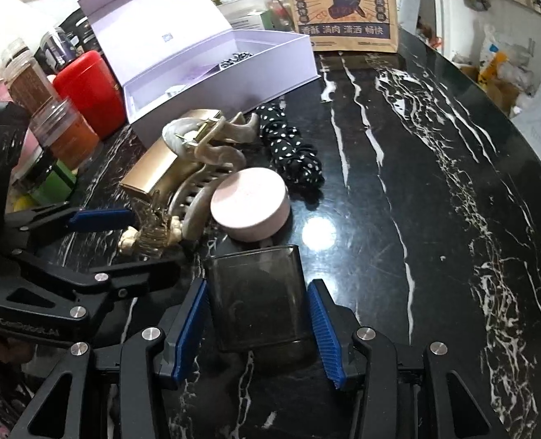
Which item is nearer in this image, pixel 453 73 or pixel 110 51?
pixel 453 73

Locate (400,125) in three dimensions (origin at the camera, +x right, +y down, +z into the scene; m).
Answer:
(0.117, -0.083, 0.194)

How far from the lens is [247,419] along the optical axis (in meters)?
0.100

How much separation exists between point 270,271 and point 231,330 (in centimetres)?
3.2

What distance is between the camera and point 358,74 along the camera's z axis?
0.264 meters

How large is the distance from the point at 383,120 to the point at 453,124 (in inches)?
2.87

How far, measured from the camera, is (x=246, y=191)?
161 millimetres

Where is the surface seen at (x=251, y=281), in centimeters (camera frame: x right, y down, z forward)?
(-0.8, 2.8, 11.1)

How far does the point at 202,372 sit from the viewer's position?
12.1 centimetres

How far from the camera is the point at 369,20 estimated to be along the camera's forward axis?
25.7cm

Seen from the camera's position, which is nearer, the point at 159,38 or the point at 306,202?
the point at 306,202

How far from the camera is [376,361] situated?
0.206 feet

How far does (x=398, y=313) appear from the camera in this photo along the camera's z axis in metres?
0.115

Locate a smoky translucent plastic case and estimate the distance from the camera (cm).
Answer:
[260, 300], 10.8 cm

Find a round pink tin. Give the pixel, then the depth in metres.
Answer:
(250,203), 0.154 metres

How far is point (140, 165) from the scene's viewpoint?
0.618 ft

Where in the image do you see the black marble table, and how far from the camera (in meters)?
[450, 199], 0.142 meters

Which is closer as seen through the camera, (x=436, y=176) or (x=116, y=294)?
(x=116, y=294)

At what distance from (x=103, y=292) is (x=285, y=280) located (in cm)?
8.5

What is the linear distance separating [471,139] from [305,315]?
20.7cm
